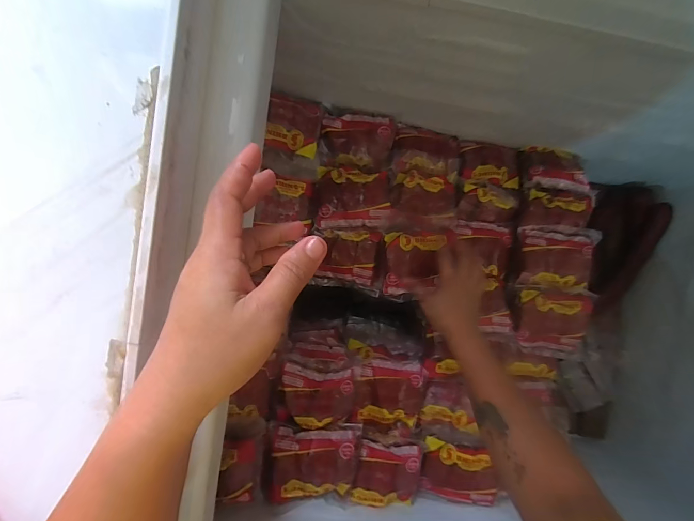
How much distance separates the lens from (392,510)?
0.492m

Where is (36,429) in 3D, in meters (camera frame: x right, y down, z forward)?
(-0.195, 0.106, 0.206)

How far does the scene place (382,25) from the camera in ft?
1.145

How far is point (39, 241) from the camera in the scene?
0.201 m

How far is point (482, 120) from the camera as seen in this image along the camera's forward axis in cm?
53.1

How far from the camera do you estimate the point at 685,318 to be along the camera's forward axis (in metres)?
0.639

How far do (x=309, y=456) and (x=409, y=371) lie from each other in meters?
0.195

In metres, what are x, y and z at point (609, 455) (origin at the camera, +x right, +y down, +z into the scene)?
(0.583, 0.432, 0.728)

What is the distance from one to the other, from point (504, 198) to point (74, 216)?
0.592m

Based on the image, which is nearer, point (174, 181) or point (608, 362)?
point (174, 181)

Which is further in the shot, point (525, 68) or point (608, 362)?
point (608, 362)

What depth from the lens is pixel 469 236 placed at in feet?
1.839

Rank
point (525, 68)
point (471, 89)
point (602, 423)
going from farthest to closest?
1. point (602, 423)
2. point (471, 89)
3. point (525, 68)

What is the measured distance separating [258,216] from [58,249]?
29.4cm

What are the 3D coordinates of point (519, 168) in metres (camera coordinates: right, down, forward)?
(0.316, -0.169, 0.600)

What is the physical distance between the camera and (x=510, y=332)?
1.810 ft

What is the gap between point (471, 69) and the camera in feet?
1.337

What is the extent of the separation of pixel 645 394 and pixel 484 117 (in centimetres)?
66.8

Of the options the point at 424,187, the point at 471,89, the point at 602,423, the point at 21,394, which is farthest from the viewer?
the point at 602,423

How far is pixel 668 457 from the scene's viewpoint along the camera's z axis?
0.631 m

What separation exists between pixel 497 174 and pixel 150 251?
56.6cm

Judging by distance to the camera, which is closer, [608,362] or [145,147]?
[145,147]

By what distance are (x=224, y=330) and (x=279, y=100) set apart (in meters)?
0.454
